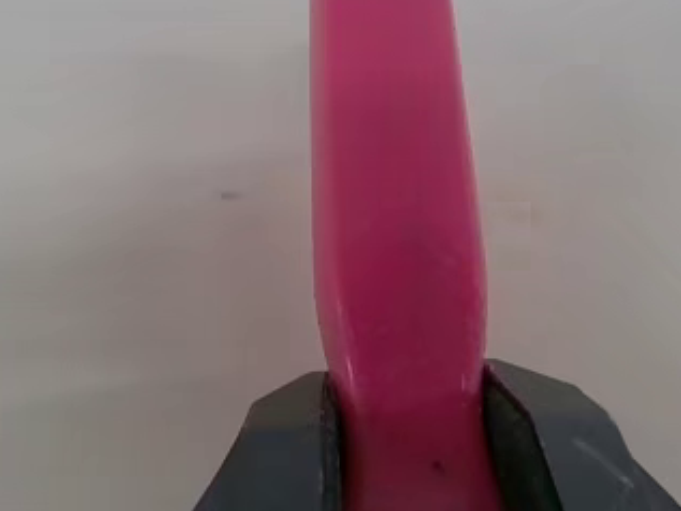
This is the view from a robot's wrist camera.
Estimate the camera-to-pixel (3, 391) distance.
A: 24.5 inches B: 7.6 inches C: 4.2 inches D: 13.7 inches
C
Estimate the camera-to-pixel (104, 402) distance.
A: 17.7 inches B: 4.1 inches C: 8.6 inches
B
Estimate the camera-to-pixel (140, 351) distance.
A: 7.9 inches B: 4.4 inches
B
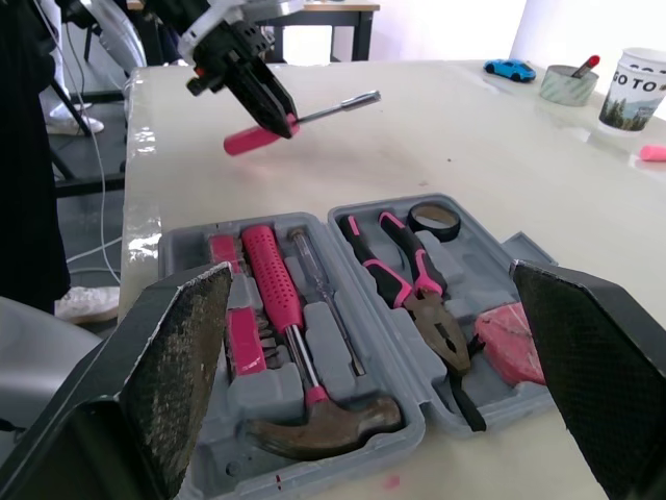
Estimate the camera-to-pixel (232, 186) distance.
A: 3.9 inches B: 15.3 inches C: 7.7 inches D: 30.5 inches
B
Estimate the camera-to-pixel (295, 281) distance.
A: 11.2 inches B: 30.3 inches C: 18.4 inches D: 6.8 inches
A
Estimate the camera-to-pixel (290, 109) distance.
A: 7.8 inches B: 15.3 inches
B
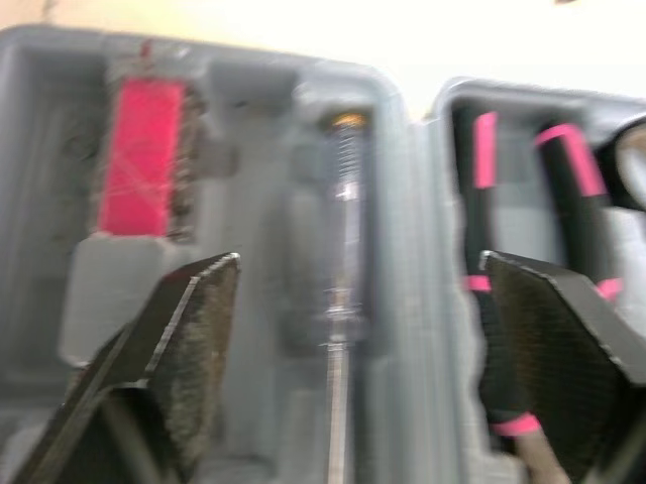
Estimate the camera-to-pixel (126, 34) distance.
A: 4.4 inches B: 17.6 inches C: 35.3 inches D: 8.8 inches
A
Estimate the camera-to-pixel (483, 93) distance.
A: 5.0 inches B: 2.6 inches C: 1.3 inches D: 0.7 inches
A
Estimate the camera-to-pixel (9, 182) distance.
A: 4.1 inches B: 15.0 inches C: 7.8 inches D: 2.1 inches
A
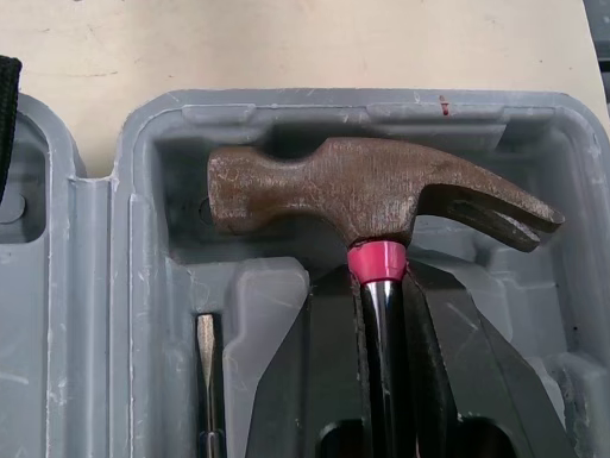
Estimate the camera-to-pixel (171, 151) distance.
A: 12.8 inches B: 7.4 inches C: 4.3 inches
C
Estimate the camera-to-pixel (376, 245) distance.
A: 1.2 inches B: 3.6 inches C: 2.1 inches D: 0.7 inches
B
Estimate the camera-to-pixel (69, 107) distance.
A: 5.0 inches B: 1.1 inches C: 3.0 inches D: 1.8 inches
A
